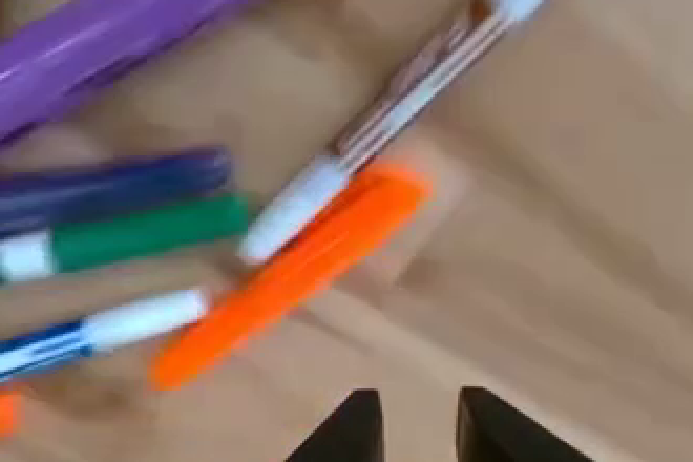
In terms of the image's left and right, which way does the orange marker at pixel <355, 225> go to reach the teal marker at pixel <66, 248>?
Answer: left
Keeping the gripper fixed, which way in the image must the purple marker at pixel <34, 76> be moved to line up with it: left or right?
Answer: right
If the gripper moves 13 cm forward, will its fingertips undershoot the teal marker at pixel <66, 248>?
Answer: no
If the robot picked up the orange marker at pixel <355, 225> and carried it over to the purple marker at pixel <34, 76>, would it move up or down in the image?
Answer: up
